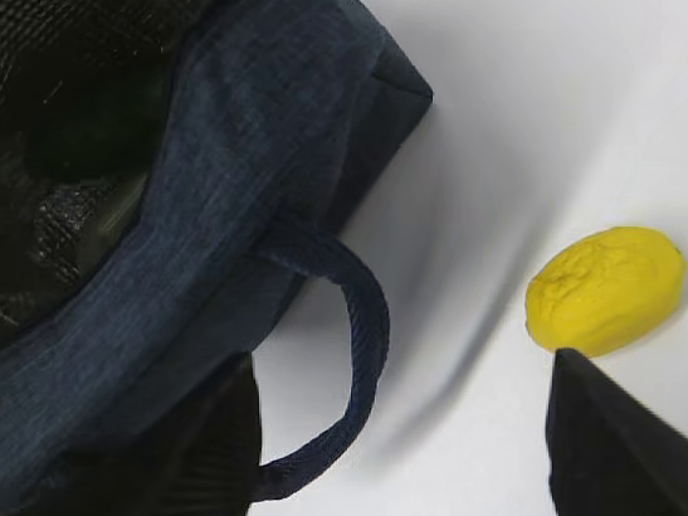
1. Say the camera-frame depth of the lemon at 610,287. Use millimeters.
244 mm
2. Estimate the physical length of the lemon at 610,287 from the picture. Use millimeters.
68 mm
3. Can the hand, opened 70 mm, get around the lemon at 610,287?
yes
